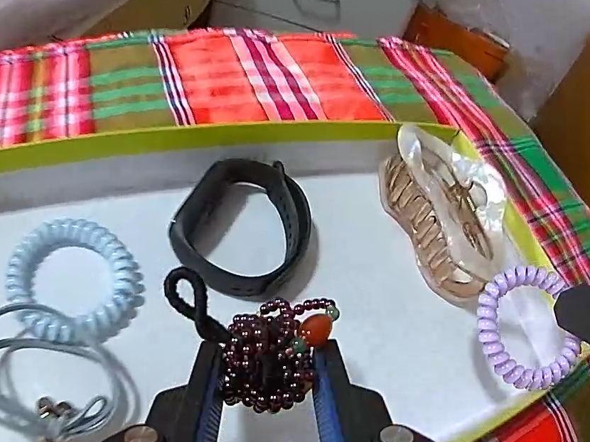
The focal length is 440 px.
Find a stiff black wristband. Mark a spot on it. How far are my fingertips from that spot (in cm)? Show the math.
Where the fingertips would meet: at (265, 354), depth ~ 13.1 cm
Stiff black wristband: at (286, 196), depth ~ 19.2 cm
Forward = object depth - fingertip depth = 19.2 - 13.1 = 6.1 cm
Right of the fingertips ~ 0.9 cm
Down from the fingertips ~ -5.4 cm
Distance = sqrt(forward**2 + right**2 + down**2) = sqrt(6.1**2 + 0.9**2 + (-5.4)**2) = 8.2 cm
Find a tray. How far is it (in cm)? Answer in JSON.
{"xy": [408, 343], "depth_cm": 18.1}
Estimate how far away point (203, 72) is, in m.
0.25
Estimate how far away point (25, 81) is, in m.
0.22
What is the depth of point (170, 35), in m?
0.27
